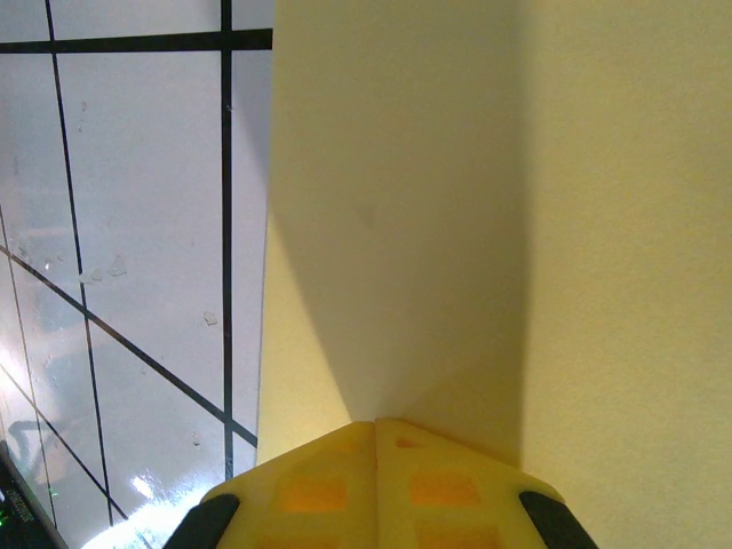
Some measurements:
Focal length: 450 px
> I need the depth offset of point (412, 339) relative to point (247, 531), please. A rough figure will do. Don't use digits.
three centimetres
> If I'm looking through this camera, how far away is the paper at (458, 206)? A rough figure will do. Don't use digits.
seven centimetres
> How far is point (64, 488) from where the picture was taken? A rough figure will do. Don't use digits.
twenty-seven centimetres
